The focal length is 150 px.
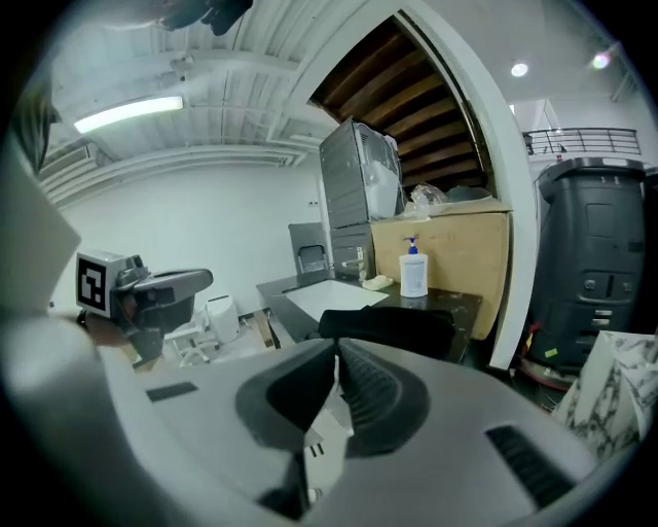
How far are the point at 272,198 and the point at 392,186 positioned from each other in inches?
84.09

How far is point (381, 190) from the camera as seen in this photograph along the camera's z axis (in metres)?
1.053

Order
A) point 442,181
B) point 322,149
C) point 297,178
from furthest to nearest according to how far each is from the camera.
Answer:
point 297,178 > point 442,181 > point 322,149

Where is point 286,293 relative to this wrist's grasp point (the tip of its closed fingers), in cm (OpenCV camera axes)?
(-22.5, 10.6, 62.7)

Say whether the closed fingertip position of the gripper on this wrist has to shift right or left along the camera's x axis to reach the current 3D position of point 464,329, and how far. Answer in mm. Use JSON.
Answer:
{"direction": "right", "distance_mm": 298}

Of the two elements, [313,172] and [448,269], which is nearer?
[448,269]

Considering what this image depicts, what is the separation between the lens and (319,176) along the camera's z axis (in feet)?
9.884

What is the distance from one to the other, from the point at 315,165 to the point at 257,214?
161.7 cm

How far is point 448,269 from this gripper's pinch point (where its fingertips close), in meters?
0.533

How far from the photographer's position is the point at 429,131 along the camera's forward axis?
1363 millimetres

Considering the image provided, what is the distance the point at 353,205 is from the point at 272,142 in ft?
6.056

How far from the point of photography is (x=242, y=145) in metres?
1.743

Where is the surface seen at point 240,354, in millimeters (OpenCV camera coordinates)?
(-1011, 1005, 1378)

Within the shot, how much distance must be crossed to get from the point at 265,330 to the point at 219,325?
55.7 cm

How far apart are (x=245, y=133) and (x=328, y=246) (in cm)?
243.0

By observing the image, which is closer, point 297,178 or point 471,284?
point 471,284

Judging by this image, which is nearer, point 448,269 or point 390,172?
point 448,269

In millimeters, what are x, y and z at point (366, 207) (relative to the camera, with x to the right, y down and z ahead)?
(233, -385, 1056)

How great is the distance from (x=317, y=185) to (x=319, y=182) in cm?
8.7

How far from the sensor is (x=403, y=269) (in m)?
0.495

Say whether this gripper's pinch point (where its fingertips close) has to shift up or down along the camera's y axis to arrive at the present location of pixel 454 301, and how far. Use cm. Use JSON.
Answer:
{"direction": "down", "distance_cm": 7.0}

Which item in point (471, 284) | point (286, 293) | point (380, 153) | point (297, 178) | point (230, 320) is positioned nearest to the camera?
point (471, 284)

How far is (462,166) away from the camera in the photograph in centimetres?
151.6

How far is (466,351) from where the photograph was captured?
0.713ft

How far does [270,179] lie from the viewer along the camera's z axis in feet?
8.105

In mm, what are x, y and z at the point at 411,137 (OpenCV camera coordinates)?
(999, -1590, 1547)

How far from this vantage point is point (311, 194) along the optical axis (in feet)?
9.611
